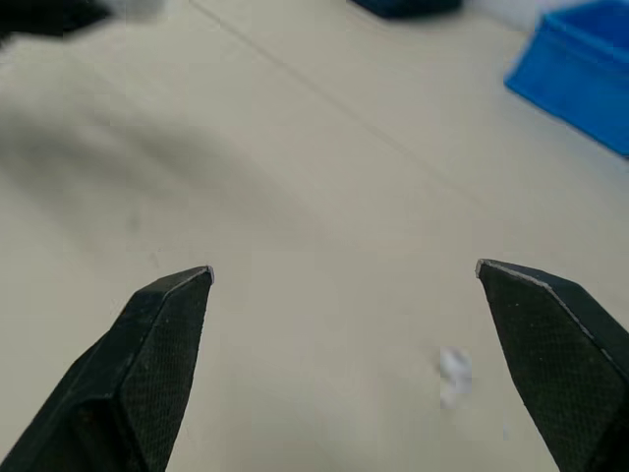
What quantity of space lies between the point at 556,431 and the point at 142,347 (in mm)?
75

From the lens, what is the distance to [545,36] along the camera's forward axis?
407 mm

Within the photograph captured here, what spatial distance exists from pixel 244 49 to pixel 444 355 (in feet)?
1.229

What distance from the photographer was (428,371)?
19.8 centimetres

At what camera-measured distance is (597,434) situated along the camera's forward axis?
6.0cm

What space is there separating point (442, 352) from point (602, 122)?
35.5cm

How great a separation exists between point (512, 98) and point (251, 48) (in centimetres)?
30.6

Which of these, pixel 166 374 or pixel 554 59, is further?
pixel 554 59

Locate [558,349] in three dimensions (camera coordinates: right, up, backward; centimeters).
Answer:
(4.4, -2.0, -6.9)

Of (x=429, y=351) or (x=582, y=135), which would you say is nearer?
(x=429, y=351)

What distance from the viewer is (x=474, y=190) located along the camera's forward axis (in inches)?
12.99

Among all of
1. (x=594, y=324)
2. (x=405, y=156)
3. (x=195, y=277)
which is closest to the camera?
(x=594, y=324)

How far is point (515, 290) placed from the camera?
0.278 feet

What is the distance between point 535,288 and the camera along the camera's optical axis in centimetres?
7.8

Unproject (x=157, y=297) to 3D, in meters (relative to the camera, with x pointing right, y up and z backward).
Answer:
(-0.031, -0.012, -0.075)

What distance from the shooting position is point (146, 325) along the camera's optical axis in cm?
6.7

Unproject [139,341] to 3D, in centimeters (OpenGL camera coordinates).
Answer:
(-3.0, -1.7, -6.4)

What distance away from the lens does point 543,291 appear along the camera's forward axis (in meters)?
0.075

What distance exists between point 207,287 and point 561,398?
8.1cm

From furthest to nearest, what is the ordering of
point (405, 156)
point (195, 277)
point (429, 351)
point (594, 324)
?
point (405, 156)
point (429, 351)
point (195, 277)
point (594, 324)

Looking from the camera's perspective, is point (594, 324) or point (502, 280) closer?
point (594, 324)

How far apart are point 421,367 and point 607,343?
5.83 inches

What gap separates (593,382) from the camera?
61 millimetres
